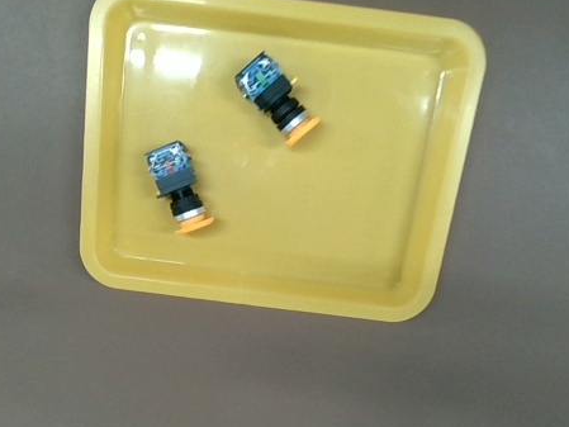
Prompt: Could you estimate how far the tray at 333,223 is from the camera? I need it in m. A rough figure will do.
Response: Approximately 0.47 m

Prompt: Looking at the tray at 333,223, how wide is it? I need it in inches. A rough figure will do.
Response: Approximately 13 in

